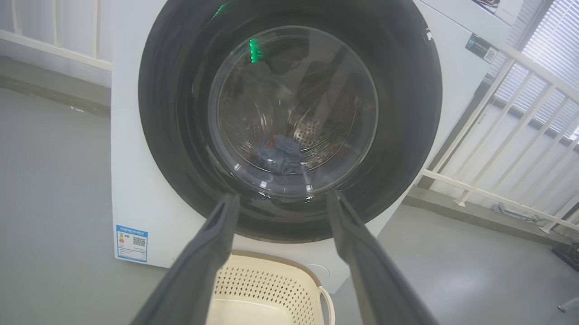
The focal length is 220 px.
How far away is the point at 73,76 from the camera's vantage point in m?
1.016

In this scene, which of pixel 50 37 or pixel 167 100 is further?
pixel 50 37

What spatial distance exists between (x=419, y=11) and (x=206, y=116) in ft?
1.148

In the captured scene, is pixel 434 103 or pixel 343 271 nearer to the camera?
pixel 434 103

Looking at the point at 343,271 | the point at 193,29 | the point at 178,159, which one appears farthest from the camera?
the point at 343,271

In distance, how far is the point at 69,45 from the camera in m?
0.902

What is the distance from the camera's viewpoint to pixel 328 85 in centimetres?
37.2

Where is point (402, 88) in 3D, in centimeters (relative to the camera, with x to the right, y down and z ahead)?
(17.3, -10.6, 33.3)

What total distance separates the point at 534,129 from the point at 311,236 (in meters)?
1.542

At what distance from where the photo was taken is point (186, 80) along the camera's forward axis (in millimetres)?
324

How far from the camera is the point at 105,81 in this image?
104.3cm

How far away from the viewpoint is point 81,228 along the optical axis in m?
0.545

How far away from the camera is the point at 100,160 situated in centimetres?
77.2

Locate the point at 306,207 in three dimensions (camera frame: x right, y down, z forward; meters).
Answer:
(0.032, 0.098, 0.423)

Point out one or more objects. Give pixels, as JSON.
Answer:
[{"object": "clothes", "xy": [277, 156]}]

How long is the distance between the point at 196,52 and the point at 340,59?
21.3 centimetres

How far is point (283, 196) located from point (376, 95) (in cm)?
24.6

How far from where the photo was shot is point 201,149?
37.4 cm
